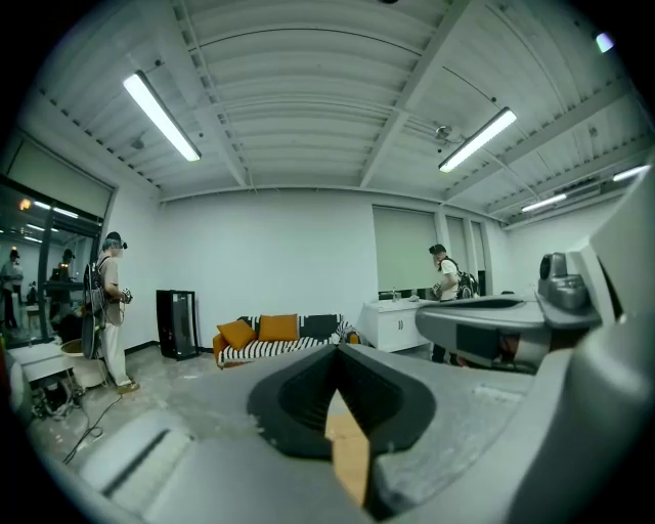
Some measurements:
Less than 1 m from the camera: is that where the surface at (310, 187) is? no
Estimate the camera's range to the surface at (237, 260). ~2.07 m
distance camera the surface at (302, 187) ~2.31 m
